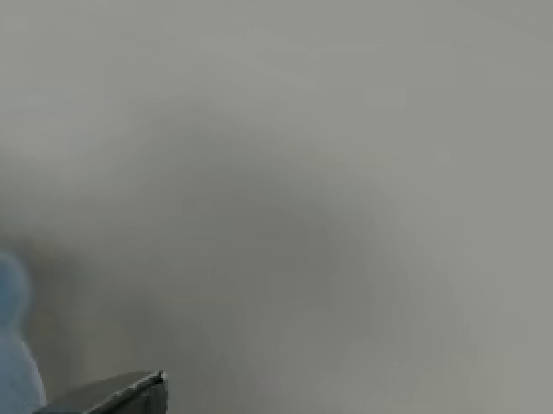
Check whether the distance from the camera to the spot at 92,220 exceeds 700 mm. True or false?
false

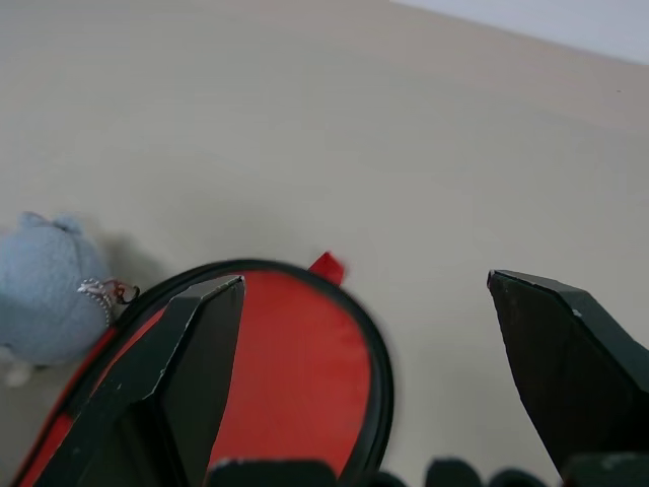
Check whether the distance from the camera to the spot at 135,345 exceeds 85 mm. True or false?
false

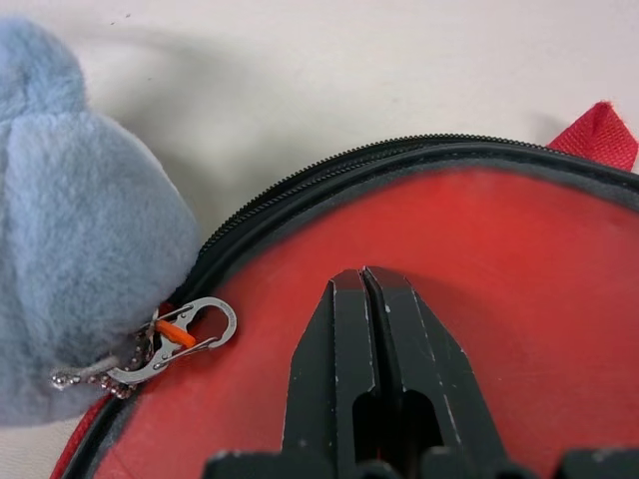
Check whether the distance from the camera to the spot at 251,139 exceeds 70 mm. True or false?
true

